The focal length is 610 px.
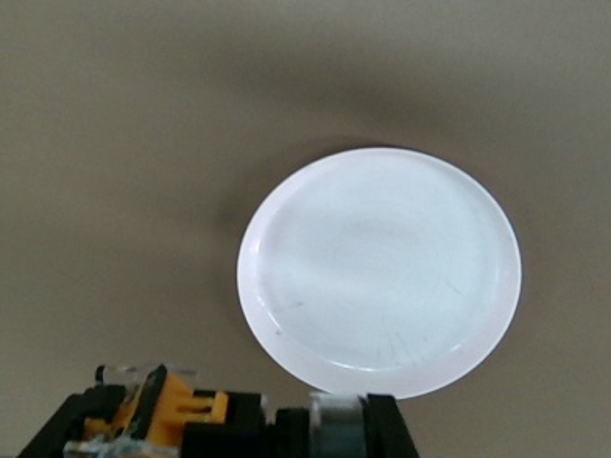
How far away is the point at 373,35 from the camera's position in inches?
14.41

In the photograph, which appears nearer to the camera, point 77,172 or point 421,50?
point 421,50

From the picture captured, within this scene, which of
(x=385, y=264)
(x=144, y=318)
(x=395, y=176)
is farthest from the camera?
(x=144, y=318)

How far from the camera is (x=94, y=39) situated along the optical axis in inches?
14.82

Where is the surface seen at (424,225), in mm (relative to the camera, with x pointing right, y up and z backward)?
(79, 3, -405)

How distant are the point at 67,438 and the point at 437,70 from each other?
0.31 m

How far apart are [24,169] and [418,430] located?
0.35 metres

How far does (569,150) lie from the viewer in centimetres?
38.4

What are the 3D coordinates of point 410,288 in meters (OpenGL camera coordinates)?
(0.072, -0.041, -0.424)

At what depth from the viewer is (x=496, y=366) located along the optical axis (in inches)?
17.42

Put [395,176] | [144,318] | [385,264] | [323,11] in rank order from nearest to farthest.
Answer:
[323,11]
[395,176]
[385,264]
[144,318]

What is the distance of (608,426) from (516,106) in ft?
0.82

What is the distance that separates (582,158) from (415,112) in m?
0.11

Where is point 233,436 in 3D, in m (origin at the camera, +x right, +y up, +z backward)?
(-0.015, -0.043, -0.127)

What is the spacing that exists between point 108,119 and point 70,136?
3.0cm

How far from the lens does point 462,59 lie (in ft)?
1.21

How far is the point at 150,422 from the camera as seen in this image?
0.13 metres

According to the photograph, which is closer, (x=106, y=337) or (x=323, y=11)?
(x=323, y=11)

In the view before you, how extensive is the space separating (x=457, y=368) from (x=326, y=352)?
92 mm

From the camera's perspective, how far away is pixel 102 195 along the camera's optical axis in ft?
1.36

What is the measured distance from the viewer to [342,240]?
1.356 ft

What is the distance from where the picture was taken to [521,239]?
407 mm
